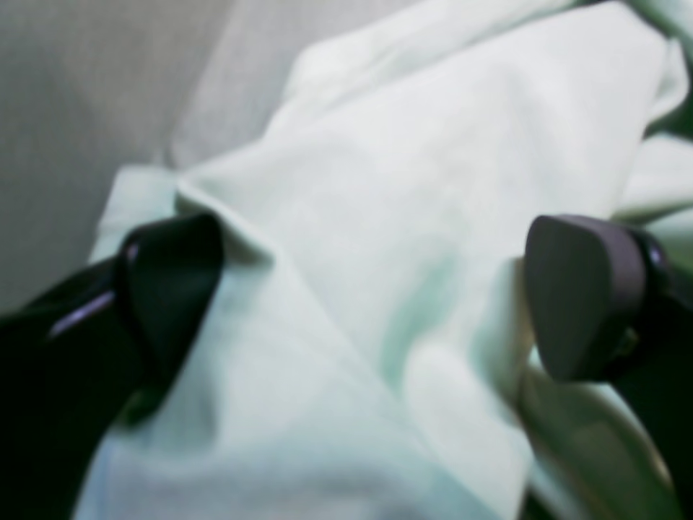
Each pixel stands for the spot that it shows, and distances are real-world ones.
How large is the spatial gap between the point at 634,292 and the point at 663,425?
0.02m

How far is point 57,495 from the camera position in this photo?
61 mm

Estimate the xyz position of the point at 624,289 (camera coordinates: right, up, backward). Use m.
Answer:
(0.047, -0.005, -0.062)

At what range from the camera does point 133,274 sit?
70 mm

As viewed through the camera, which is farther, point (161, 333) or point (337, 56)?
point (337, 56)

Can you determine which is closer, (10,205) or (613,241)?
(613,241)

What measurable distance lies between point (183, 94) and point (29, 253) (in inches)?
2.93

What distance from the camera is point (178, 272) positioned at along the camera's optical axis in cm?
8.3

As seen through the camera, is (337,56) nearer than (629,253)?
No

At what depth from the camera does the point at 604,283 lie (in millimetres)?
64

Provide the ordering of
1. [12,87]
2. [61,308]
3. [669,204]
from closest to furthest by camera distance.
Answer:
[61,308] < [669,204] < [12,87]

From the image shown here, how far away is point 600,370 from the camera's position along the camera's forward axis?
0.07 metres

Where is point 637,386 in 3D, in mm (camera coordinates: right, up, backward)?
(52, -22, -65)

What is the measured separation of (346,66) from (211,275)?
0.11 meters

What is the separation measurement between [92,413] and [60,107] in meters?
0.13

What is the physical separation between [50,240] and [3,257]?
0.046 feet

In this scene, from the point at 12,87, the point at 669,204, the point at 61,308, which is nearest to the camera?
the point at 61,308

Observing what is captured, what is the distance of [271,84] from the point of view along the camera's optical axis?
6.12 inches

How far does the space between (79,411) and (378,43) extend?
0.16m

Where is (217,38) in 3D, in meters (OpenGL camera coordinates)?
(-0.050, 0.087, -0.158)

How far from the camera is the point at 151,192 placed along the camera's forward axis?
0.454 ft

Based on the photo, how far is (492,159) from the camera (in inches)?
4.93

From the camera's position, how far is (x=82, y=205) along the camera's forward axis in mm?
137
